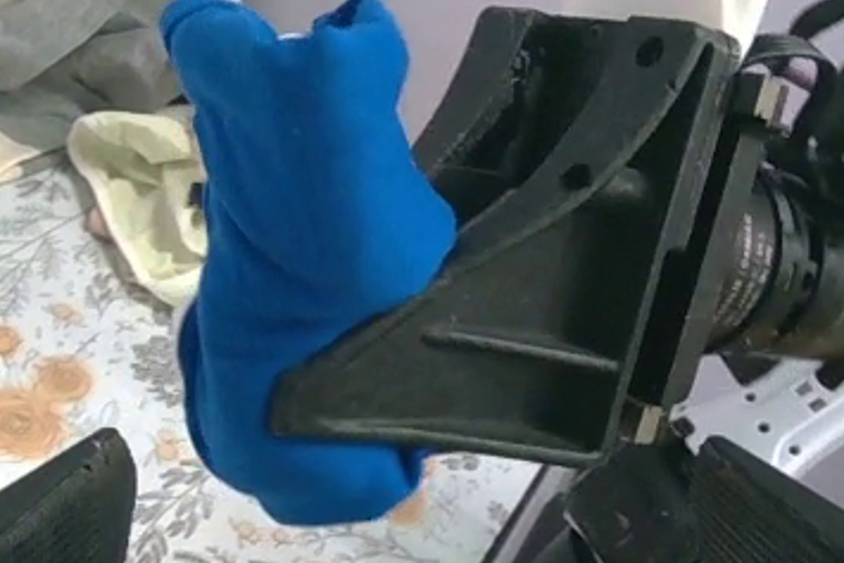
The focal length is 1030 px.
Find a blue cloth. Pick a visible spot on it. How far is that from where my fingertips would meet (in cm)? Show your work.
Where the fingertips would meet: pixel (418, 453), depth ~ 14.9 cm
Blue cloth: pixel (326, 212), depth ~ 17.9 cm
Ahead = object depth - fingertip depth = 17.9 - 14.9 = 3.0 cm
Right of the fingertips ~ -1.6 cm
Down from the fingertips ~ -3.8 cm
Straight-line distance = sqrt(ahead**2 + right**2 + down**2) = sqrt(3.0**2 + (-1.6)**2 + (-3.8)**2) = 5.1 cm
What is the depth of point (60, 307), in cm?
58.2
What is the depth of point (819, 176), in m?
0.285
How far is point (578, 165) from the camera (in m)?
0.218
